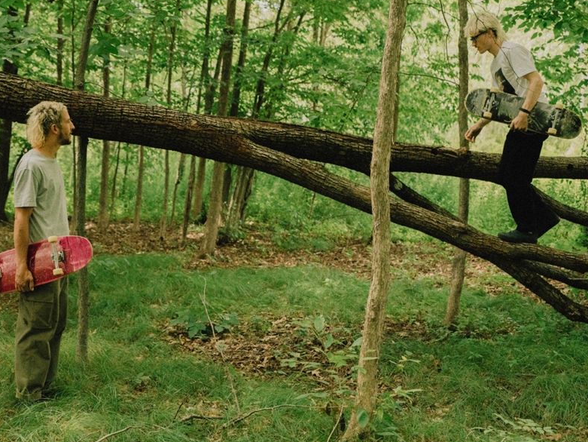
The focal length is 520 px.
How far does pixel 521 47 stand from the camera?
423 cm

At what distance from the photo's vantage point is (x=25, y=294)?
3551 mm

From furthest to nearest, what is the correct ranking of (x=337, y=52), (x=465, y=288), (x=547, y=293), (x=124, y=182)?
(x=124, y=182)
(x=337, y=52)
(x=465, y=288)
(x=547, y=293)

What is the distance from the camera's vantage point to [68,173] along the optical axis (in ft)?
54.9

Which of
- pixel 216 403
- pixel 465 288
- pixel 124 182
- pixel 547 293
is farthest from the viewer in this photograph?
pixel 124 182

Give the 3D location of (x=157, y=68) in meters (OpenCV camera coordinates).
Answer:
(-2.61, -2.92, 9.77)

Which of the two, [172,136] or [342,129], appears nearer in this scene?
[172,136]

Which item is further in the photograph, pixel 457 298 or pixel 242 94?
pixel 242 94

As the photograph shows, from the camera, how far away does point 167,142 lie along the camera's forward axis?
14.5 feet

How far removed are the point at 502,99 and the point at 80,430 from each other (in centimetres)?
397

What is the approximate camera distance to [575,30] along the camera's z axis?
6.06m

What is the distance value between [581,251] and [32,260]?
7835mm

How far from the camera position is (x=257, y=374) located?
4551 millimetres

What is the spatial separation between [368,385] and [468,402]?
1.14 m

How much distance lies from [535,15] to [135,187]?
1174cm

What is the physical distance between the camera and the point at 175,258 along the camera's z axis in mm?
8373

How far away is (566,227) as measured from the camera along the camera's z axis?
1124 centimetres

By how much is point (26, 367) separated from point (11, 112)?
1.97 metres

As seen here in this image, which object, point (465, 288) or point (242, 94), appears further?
point (242, 94)

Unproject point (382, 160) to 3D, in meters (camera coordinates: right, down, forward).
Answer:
(0.57, -0.39, 3.37)

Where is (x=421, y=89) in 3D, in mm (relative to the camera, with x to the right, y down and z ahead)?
(3026, -3122, 12398)

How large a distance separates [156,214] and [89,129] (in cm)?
954

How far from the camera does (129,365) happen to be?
442cm
